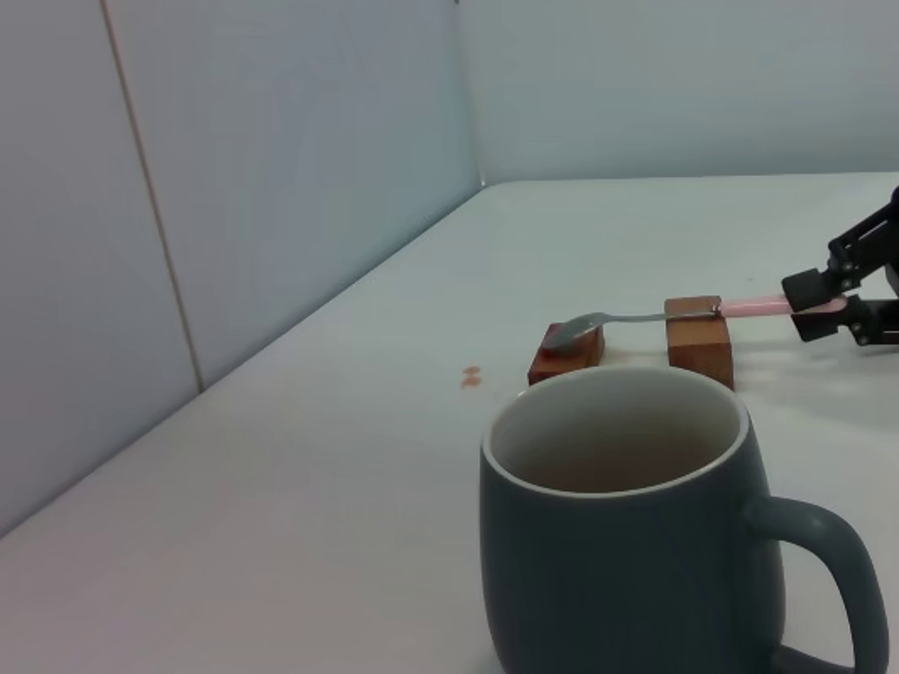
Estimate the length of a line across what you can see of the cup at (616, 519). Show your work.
Real span ≈ 10.1 cm
Edge pixels: (480, 519), (842, 519)
Apparent span = 842 - 480 = 362 px
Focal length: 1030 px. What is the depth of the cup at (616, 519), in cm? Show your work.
Depth = focal length * real span / apparent span = 1030 * 10.1 / 362 = 28.7 cm
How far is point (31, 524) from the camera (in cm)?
47.6
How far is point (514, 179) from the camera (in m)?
0.937
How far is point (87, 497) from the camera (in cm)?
49.3
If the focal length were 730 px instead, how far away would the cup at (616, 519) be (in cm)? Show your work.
Depth = focal length * real span / apparent span = 730 * 10.1 / 362 = 20.4 cm
